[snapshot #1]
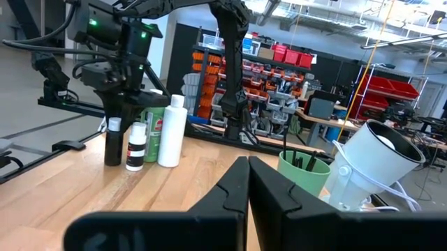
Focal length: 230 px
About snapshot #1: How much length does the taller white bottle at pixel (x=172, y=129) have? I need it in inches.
6.4
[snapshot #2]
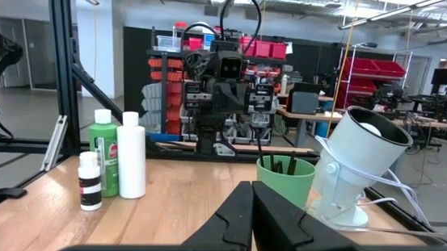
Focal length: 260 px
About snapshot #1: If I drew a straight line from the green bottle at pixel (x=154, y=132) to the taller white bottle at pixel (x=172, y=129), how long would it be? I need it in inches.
1.5
